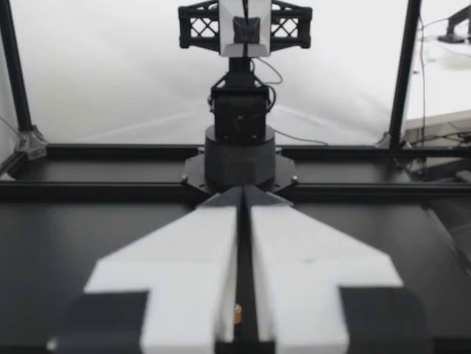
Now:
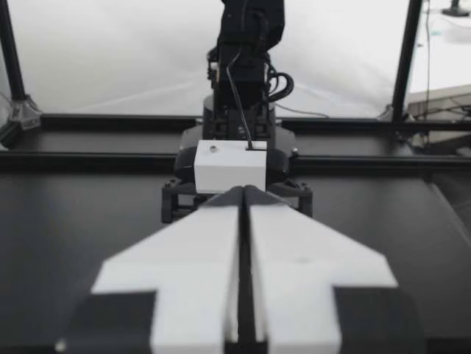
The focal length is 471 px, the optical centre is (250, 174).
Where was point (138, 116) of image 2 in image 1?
[142, 145]
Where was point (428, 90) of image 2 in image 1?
[424, 116]
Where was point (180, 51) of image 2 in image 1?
[182, 82]
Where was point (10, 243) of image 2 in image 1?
[17, 272]
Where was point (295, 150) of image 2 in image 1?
[295, 177]
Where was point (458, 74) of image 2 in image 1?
[454, 101]
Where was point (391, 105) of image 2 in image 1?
[388, 133]
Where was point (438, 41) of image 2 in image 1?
[433, 68]
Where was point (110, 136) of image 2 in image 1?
[114, 165]
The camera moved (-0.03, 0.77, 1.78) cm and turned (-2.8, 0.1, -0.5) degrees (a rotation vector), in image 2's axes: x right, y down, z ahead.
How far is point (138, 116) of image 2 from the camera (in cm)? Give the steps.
Match in image 1: (142, 145)
Lens distortion: small
Without the rotation = (142, 145) rotated by (2.8, -0.1, 0.5) degrees = (141, 121)
Disparity in y = 121 - 116 = 5 px, too small to triangulate
Depth ≈ 91.2 cm
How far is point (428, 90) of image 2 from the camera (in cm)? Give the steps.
Match in image 1: (424, 116)
Lens distortion: small
Without the rotation = (424, 116) rotated by (2.8, -0.1, 0.5) degrees = (425, 94)
Disparity in y = 94 - 90 = 4 px, too small to triangulate
Depth ≈ 105.2 cm
